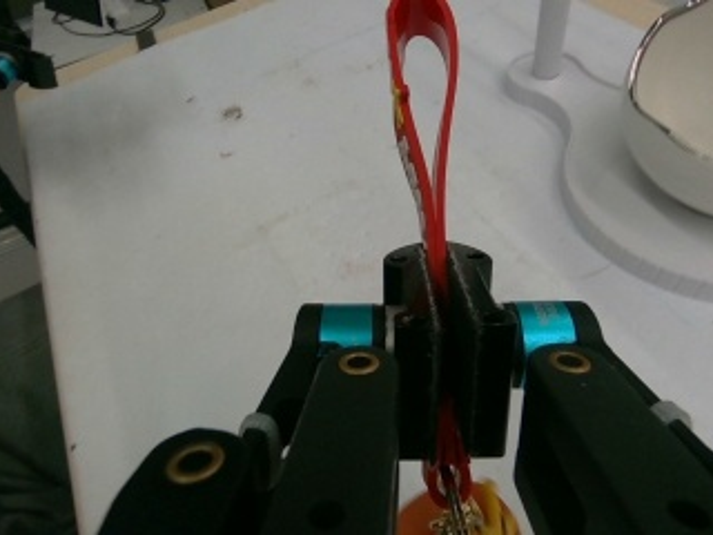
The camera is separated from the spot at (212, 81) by 0.46m.
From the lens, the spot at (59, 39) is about 1.88m away.
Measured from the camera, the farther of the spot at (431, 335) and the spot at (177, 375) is the spot at (177, 375).
